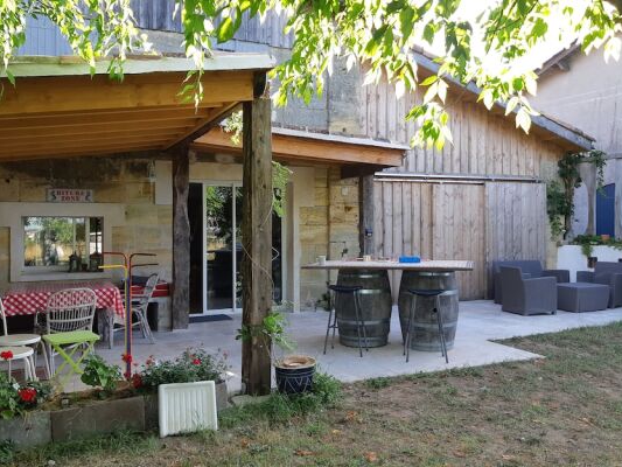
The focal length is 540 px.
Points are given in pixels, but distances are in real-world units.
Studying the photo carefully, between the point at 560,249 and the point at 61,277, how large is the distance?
9.10 meters

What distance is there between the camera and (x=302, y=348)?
620 centimetres

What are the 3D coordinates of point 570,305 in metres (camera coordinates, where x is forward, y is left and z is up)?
(8.99, -4.35, -1.20)

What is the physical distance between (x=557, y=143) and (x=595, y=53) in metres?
3.08

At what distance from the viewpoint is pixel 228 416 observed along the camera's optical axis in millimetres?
3979

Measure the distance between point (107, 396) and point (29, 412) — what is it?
1.63 feet

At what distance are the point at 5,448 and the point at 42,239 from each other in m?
4.35

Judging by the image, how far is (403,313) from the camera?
627 centimetres

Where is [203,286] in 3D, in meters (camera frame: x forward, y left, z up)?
(8.28, 1.65, -0.81)

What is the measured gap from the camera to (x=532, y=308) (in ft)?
28.1

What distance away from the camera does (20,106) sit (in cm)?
370

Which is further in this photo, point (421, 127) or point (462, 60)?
point (421, 127)

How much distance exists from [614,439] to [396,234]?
6.01 meters

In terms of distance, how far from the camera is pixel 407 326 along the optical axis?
6.09 m

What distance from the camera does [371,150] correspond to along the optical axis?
7.66 metres

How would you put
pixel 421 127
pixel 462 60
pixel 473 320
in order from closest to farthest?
pixel 462 60, pixel 421 127, pixel 473 320

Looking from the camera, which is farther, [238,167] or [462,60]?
[238,167]

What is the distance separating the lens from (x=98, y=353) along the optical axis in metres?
6.00

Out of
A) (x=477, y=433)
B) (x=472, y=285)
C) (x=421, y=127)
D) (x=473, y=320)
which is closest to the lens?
(x=421, y=127)

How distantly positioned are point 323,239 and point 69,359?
548cm

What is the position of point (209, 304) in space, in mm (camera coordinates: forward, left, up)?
(8391, 1578, -1098)

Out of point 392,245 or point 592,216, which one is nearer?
point 392,245

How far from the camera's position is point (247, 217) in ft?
14.3
